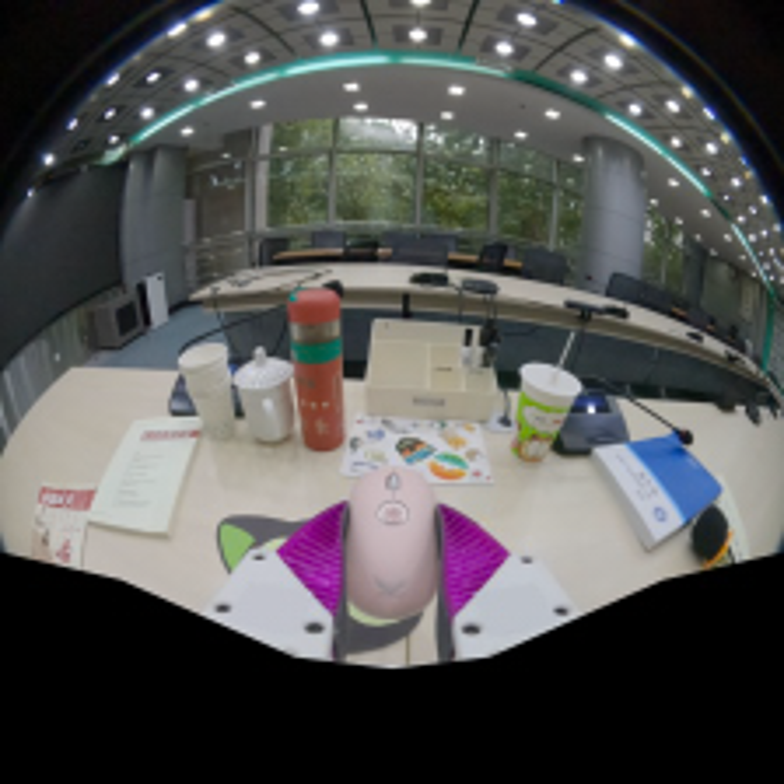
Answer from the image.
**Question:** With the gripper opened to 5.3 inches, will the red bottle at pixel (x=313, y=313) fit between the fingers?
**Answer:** yes

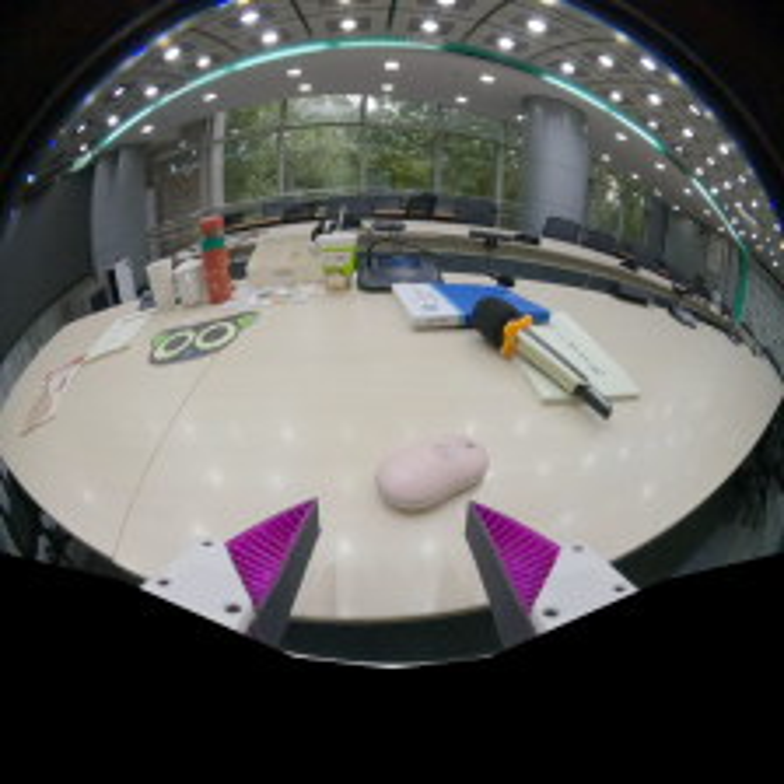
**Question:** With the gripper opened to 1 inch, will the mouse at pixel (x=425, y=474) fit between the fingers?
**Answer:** no

